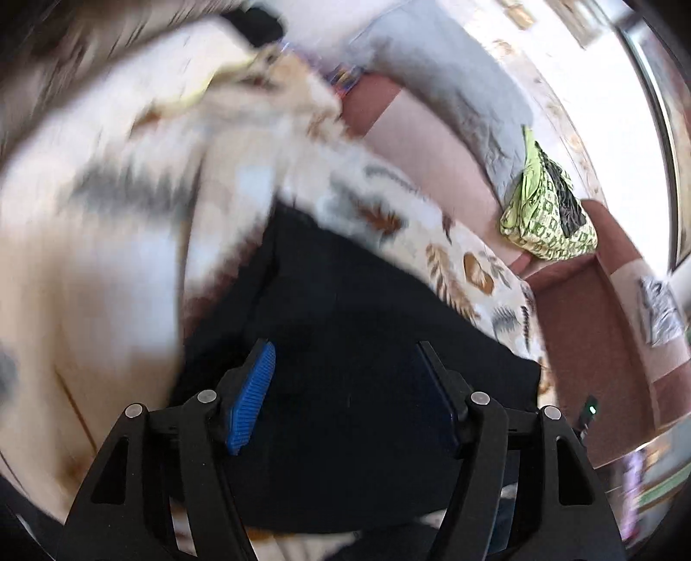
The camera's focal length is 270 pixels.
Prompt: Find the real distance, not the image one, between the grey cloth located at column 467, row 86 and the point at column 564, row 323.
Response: 32.3 inches or so.

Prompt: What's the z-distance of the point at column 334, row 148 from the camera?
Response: 16.5 inches or so.

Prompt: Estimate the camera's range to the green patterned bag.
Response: Maybe 22.3 inches.

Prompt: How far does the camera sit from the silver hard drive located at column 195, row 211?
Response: There isn't a silver hard drive in this view.

